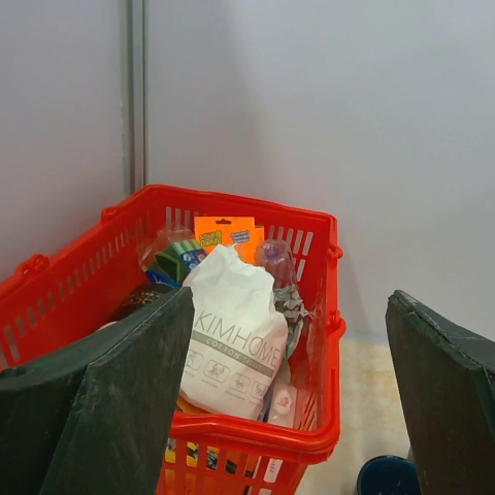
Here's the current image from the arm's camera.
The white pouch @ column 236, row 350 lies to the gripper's left.
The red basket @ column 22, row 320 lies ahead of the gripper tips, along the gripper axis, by 109 millimetres.
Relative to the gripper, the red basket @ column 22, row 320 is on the left.
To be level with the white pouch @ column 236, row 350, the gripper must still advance 97 millimetres.
